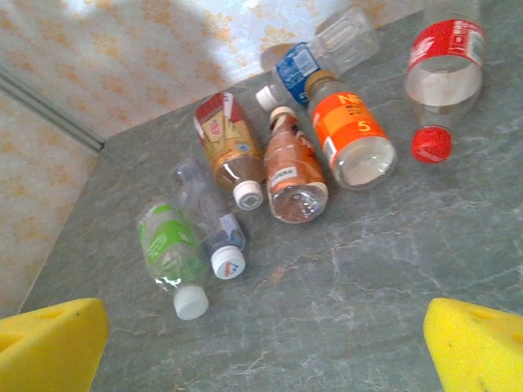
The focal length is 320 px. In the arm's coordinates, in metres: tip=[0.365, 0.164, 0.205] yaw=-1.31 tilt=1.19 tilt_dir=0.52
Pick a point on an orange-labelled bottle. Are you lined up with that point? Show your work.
Orange-labelled bottle: pixel (347, 122)
Spot straight below the gripper: (413, 384)
Error right in the image ≈ 0.012 m, ignoring height (the point only appears left of the landing spot because of the viewpoint)
Error up in the image ≈ 0.199 m
Image right, in the arm's axes = (cos(yaw), sin(yaw)) = (cos(-1.31), sin(-1.31)) = (0.258, -0.966)
Image up, in the arm's axes = (-sin(yaw), cos(yaw)) = (0.966, 0.258)
Move = error right × image right + error up × image up = 0.012 × (0.258, -0.966) + 0.199 × (0.966, 0.258) = (0.195, 0.040) m
New position = tip + move = (0.365, 0.164) + (0.195, 0.040) = (0.560, 0.204) m
Length of the move = √(0.195² + 0.040²) = 0.199 m
Lined up (within 0.02 m)? 0.199 ≥ 0.02, so no
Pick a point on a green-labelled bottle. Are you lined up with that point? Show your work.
Green-labelled bottle: pixel (167, 246)
Spot straight below the gripper: (413, 384)
Error right in the image ≈ -0.204 m
Error up in the image ≈ 0.136 m
Image right, in the arm's axes = (cos(yaw), sin(yaw)) = (cos(-1.31), sin(-1.31)) = (0.258, -0.966)
Image up, in the arm's axes = (-sin(yaw), cos(yaw)) = (0.966, 0.258)
Move = error right × image right + error up × image up = -0.204 × (0.258, -0.966) + 0.136 × (0.966, 0.258) = (0.079, 0.232) m
New position = tip + move = (0.365, 0.164) + (0.079, 0.232) = (0.444, 0.396) m
Length of the move = √(0.079² + 0.232²) = 0.245 m
Lined up (within 0.02 m)? 0.245 ≥ 0.02, so no
